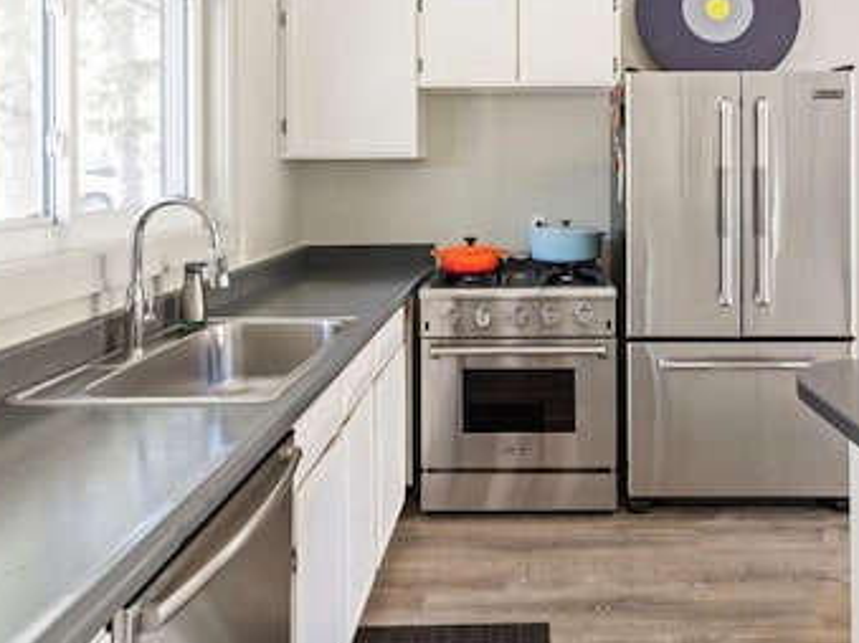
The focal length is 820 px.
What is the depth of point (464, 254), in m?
3.196
